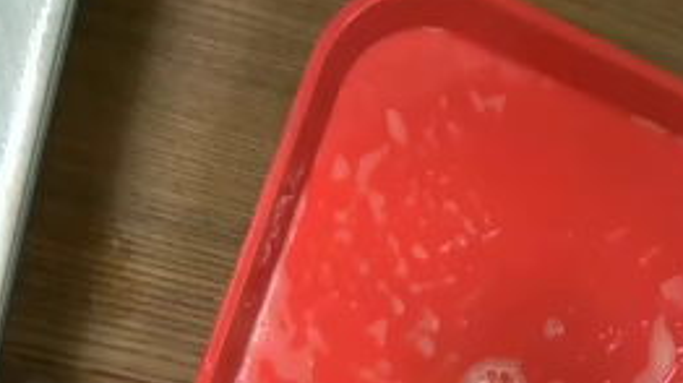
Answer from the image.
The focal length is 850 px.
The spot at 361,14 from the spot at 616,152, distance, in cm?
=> 10.6
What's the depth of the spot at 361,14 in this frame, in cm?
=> 27.4
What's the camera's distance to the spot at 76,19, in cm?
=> 27.0
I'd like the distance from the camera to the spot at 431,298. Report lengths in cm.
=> 28.3
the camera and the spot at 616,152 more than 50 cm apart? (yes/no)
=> no
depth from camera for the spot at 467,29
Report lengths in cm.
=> 29.0
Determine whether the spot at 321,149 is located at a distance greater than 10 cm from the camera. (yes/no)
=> yes
